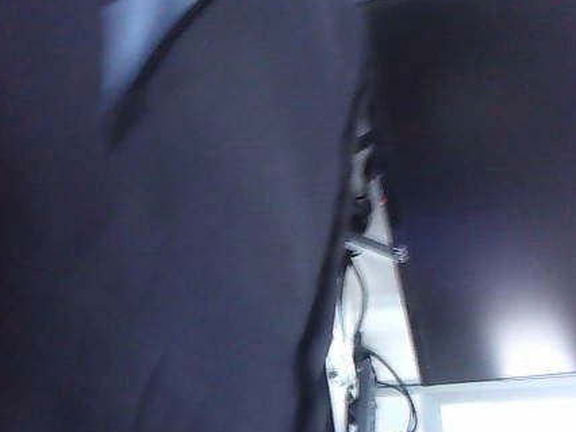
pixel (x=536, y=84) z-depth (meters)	0.458
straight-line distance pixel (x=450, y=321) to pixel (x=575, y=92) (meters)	0.294
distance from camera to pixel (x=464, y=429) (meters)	1.007
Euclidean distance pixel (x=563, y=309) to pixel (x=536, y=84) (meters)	0.285
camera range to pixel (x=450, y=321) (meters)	0.662
